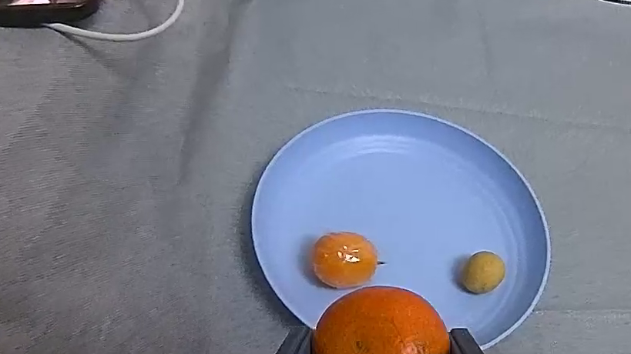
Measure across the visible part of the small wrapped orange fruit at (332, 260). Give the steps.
Real span ≈ 4.3 cm
Edge pixels: (308, 260), (379, 260)
Span in the image = 379 − 308 = 71 px
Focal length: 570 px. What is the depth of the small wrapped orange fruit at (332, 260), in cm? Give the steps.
Distance = focal length × real span ÷ span in the image = 570 × 4.3 ÷ 71 = 34.5 cm
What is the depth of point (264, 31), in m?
0.499
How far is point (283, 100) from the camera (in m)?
0.450
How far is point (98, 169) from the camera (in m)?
0.272
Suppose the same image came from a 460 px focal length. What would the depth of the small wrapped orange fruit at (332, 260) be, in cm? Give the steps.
Distance = focal length × real span ÷ span in the image = 460 × 4.3 ÷ 71 = 27.9 cm
